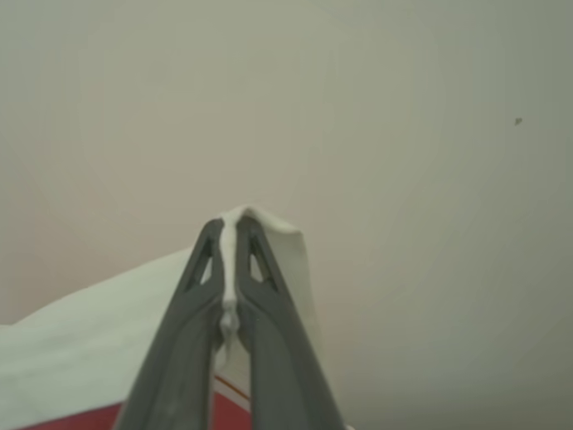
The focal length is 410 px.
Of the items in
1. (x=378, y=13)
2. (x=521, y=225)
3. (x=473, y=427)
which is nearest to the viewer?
(x=378, y=13)

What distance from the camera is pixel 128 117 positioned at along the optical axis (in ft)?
1.153

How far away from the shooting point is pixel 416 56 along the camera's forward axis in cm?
33.2

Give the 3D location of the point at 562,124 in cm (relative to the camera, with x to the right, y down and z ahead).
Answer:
(22.0, -7.2, 34.1)

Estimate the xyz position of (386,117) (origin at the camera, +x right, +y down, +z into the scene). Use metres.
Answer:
(0.082, -0.081, 0.345)

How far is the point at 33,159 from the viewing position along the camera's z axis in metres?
0.364

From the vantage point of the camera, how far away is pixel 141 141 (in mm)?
356

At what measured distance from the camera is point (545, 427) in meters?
0.413

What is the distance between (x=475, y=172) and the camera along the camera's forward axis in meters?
0.353

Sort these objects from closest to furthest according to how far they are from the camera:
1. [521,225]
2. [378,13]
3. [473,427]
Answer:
1. [378,13]
2. [521,225]
3. [473,427]

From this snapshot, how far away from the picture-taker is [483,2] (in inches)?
12.67

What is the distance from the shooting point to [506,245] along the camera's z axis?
1.209 feet

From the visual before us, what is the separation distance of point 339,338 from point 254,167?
185mm

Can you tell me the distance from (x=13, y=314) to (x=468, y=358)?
18.49 inches

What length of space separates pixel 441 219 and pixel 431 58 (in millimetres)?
133

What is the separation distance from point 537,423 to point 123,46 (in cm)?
52.6

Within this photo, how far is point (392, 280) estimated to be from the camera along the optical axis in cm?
38.1

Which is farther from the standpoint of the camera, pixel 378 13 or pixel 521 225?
pixel 521 225

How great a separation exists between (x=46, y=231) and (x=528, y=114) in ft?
1.453

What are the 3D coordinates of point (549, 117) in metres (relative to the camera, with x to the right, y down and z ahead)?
(0.209, -0.078, 0.340)

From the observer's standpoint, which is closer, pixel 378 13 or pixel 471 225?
pixel 378 13

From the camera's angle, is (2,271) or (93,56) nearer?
(93,56)

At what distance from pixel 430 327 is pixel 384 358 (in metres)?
0.053
